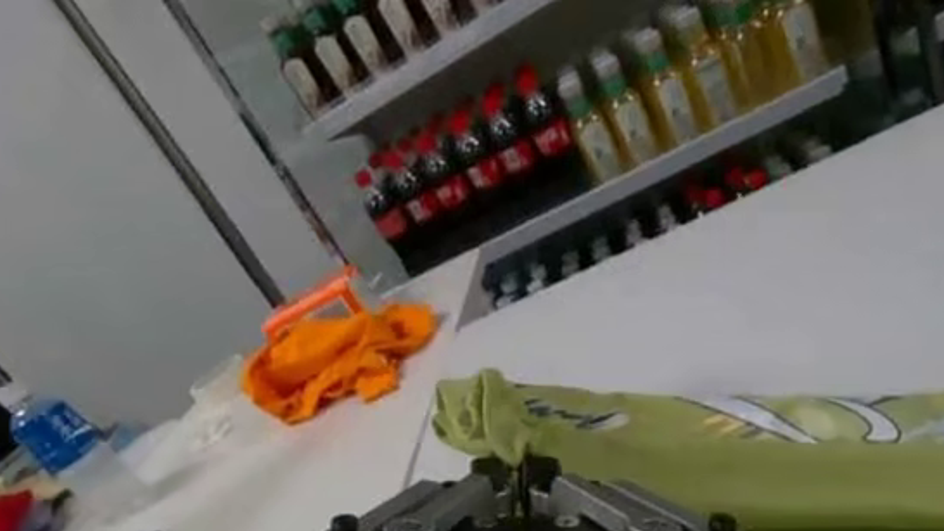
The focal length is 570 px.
Q1. Estimate the actual length of the fabric at (334, 357). (Unit: cm) Leave out the unit.
A1. 24.9

